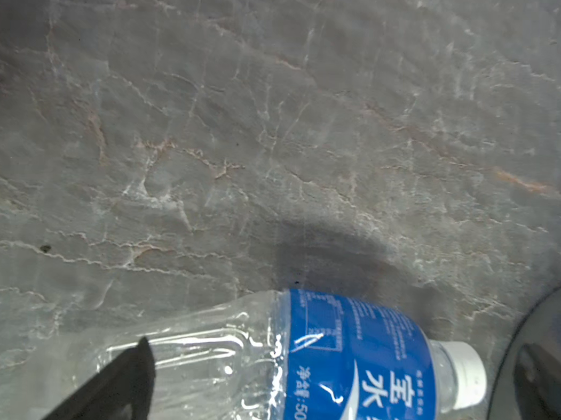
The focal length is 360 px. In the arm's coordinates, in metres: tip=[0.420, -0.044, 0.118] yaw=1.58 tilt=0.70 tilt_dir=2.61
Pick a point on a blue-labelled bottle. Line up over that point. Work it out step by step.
Blue-labelled bottle: at (305, 388)
Where the gripper would land: (242, 292)
Offset right in the picture ≈ 0.017 m
Offset up in the picture ≈ -0.029 m
Picture right, in the arm's axes = (cos(yaw), sin(yaw)) = (cos(1.58), sin(1.58)) = (-0.009, 1.000)
Picture up, in the arm's axes = (-sin(yaw), cos(yaw)) = (-1.000, -0.009)
Move = offset right · picture right + offset up · picture up = 0.017 · (-0.009, 1.000) + (-0.029) · (-1.000, -0.009) = (0.029, 0.017) m
Target = tip + move = (0.420, -0.044) + (0.029, 0.017) = (0.449, -0.027) m
Distance to move = √(0.029² + 0.017²) = 0.034 m
Already lined up (within 0.02 m)? 0.034 ≥ 0.02, so no
